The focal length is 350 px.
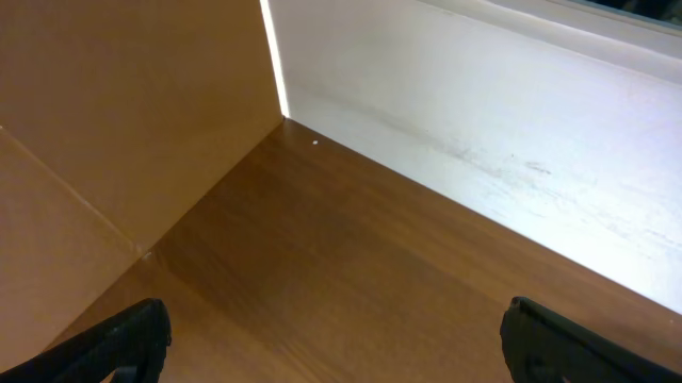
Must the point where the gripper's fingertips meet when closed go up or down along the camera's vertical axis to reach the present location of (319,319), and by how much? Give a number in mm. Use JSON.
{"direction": "down", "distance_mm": 177}

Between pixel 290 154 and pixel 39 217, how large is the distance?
44.0cm

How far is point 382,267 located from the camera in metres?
0.625

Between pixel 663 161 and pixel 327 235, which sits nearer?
pixel 663 161

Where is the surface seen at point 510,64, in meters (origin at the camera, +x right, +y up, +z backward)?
(0.219, 0.167, -0.447)

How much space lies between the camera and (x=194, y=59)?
556 millimetres

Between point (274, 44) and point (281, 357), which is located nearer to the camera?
point (281, 357)

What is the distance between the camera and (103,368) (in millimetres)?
71

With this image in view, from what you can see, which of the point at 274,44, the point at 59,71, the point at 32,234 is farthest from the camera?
the point at 274,44

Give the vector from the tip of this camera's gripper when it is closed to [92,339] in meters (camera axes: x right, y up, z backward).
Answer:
(-0.050, 0.004, 0.026)

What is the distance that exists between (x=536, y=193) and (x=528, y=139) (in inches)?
4.36

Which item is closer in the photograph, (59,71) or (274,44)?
(59,71)

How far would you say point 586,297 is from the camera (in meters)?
0.598

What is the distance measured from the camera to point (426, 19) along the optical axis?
469mm

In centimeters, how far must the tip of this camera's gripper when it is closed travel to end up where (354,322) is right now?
51.0

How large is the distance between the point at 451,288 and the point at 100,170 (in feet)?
1.936

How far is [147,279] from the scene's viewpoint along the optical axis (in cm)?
60.8

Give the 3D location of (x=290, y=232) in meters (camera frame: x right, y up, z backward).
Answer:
(-0.100, -0.076, -0.661)

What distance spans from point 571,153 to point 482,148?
128mm

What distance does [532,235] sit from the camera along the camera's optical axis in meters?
0.651

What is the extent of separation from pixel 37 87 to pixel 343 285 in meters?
0.501

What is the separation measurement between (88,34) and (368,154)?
513 mm

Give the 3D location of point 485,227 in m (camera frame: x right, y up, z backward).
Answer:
(0.278, -0.068, -0.673)

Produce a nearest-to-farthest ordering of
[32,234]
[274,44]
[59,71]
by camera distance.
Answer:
[59,71] < [32,234] < [274,44]

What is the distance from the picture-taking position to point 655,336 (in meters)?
0.564

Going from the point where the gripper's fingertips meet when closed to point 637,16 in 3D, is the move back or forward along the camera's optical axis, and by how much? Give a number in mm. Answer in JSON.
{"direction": "forward", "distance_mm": 270}

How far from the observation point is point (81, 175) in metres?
0.482
